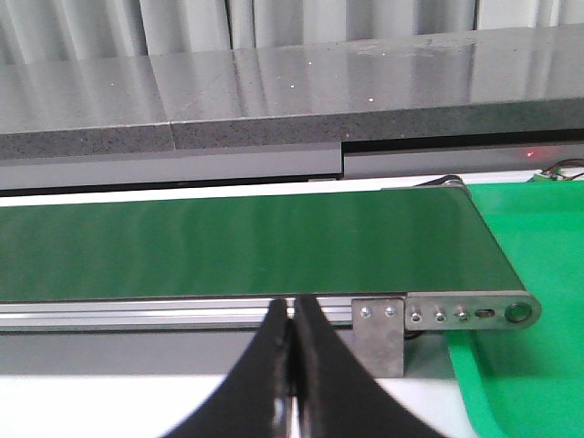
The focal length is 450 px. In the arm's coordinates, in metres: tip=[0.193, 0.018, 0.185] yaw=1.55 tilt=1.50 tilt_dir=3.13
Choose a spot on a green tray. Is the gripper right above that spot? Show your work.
Green tray: at (520, 378)
Going straight down, the gripper lands: below the picture
Offset right in the picture ≈ 0.128 m
Offset up in the picture ≈ 0.132 m
Picture right, in the arm's axes = (cos(yaw), sin(yaw)) = (cos(1.55), sin(1.55)) = (0.021, 1.000)
Picture up, in the arm's axes = (-sin(yaw), cos(yaw)) = (-1.000, 0.021)
Move = offset right × picture right + offset up × picture up = 0.128 × (0.021, 1.000) + 0.132 × (-1.000, 0.021) = (-0.129, 0.131) m
New position = tip + move = (0.193, 0.018) + (-0.129, 0.131) = (0.064, 0.149) m
Length of the move = √((-0.129)² + 0.131²) = 0.184 m
Lined up (within 0.02 m)? 0.184 ≥ 0.02, so no
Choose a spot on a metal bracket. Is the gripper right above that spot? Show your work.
Metal bracket: at (378, 317)
Going straight down, the gripper lands: below the picture
Offset right in the picture ≈ 0.039 m
Offset up in the picture ≈ 0.142 m
Picture right, in the arm's axes = (cos(yaw), sin(yaw)) = (cos(1.55), sin(1.55)) = (0.021, 1.000)
Picture up, in the arm's axes = (-sin(yaw), cos(yaw)) = (-1.000, 0.021)
Move = offset right × picture right + offset up × picture up = 0.039 × (0.021, 1.000) + 0.142 × (-1.000, 0.021) = (-0.141, 0.042) m
New position = tip + move = (0.193, 0.018) + (-0.141, 0.042) = (0.052, 0.060) m
Length of the move = √((-0.141)² + 0.042²) = 0.147 m
Lined up (within 0.02 m)? 0.147 ≥ 0.02, so no
